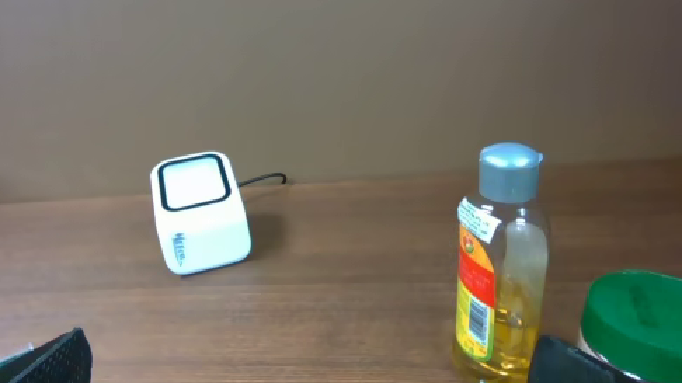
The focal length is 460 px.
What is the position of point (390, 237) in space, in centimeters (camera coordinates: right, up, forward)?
(5.2, -4.9, 48.9)

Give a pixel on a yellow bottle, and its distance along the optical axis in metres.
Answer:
(500, 275), 0.274 metres

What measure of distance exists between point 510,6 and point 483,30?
0.123ft

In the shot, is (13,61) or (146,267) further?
(13,61)

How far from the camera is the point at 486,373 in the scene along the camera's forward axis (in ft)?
0.998

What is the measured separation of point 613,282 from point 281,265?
291mm

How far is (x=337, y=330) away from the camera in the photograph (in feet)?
1.208

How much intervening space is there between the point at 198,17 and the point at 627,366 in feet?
1.781

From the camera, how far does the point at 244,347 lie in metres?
0.359

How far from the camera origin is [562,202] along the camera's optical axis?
0.530 metres

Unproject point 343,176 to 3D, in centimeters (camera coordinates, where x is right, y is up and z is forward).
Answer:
(0.2, 2.2, 64.1)

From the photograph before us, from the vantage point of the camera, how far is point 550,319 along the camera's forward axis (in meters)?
0.363

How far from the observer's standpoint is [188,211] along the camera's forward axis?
44.6 cm

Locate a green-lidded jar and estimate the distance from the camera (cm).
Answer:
(658, 338), 22.1 cm

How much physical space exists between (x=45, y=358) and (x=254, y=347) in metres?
0.297

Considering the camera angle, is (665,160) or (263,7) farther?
(665,160)

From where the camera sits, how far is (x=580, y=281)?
1.325 feet

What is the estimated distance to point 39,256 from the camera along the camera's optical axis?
509mm

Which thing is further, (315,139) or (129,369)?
(315,139)
